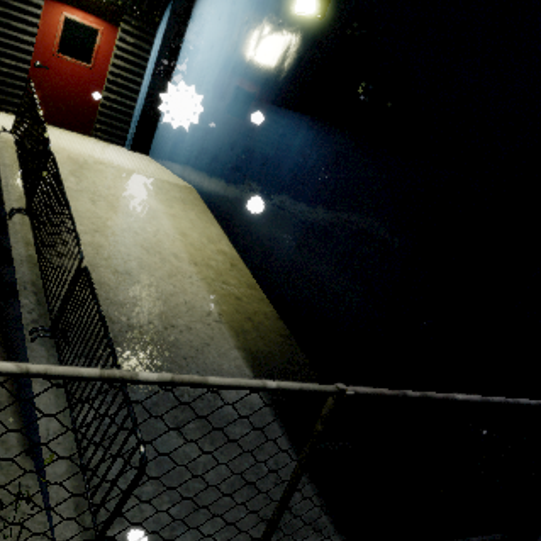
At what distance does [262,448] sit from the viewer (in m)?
5.10

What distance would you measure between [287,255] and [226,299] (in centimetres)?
107

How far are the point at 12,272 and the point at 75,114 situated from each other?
6.47 m

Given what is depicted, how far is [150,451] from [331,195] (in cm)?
401

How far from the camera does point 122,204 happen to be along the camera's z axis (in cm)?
794

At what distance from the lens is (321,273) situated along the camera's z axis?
6949mm

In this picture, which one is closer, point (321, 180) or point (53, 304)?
point (53, 304)

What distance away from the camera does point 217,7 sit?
33.7 feet

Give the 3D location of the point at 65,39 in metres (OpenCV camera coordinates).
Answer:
(-4.01, -4.45, 10.34)

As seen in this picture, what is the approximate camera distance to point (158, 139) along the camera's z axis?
453 inches

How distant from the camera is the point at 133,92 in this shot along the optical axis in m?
11.3

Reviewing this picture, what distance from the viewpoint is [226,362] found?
19.6ft

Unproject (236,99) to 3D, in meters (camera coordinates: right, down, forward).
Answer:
(-0.62, -2.83, 9.23)

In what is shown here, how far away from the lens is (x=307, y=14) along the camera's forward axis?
7.35 metres

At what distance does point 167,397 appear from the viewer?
5.01 metres

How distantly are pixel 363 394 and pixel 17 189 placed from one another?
6.04 m

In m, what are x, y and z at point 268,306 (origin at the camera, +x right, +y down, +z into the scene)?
(-0.06, 0.51, 7.55)

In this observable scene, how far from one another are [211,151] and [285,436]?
576 cm

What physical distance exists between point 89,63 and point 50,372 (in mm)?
10678
